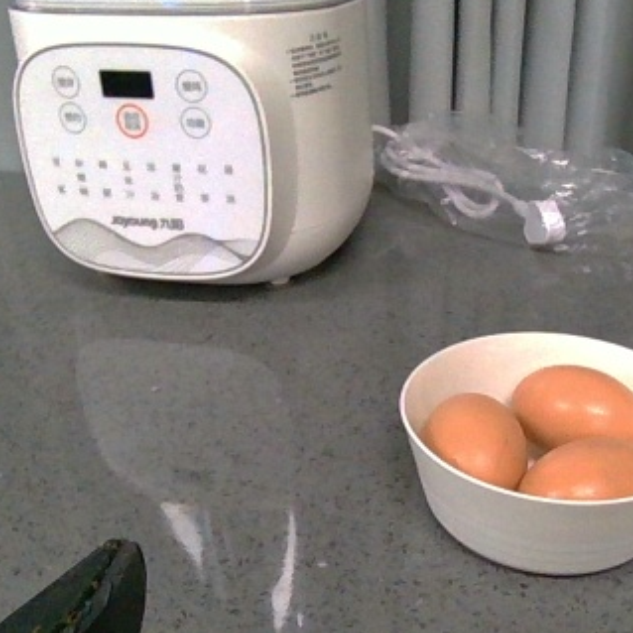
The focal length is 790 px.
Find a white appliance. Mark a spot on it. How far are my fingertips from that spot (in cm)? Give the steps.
Where the fingertips would meet: at (448, 562), depth ≈ 10.0 cm
White appliance: at (193, 118), depth ≈ 42.2 cm
Ahead = object depth - fingertip depth = 42.2 - 10.0 = 32.2 cm
Right of the fingertips ≈ -11.1 cm
Down from the fingertips ≈ -16.5 cm
Total distance = √(ahead² + right² + down²) = √(32.2² + (-11.1)² + (-16.5)²) = 37.8 cm
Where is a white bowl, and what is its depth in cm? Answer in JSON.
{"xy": [536, 534], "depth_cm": 26.9}
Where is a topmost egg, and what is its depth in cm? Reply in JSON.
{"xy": [564, 403], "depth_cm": 32.2}
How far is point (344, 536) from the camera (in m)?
0.309
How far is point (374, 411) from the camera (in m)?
0.387
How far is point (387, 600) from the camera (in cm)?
28.0
